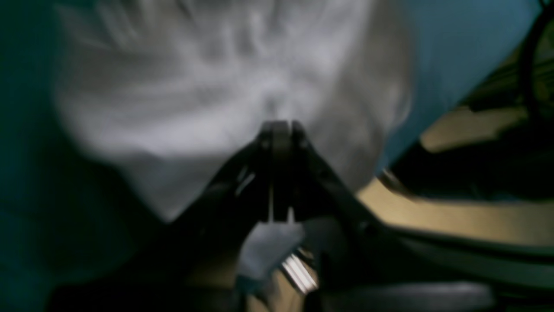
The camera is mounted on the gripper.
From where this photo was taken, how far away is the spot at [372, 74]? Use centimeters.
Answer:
23.6 cm
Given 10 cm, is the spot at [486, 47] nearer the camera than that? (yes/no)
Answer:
no
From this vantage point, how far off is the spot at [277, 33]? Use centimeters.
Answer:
20.6 cm
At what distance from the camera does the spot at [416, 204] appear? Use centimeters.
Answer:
126.5 cm
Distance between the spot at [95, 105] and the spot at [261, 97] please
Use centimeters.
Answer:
11.5 cm
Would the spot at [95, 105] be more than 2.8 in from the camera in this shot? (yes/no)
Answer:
yes
